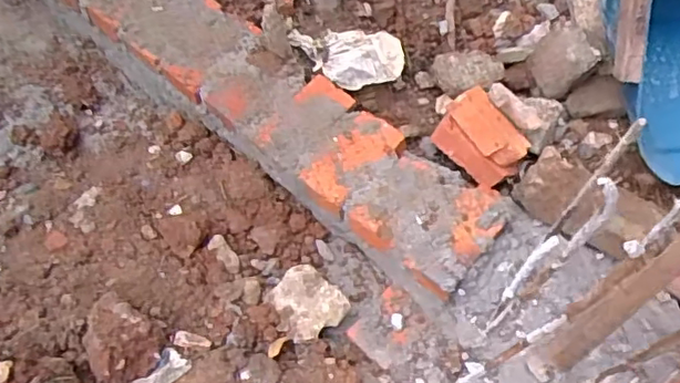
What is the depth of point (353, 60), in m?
1.03
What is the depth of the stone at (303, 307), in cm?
90.4
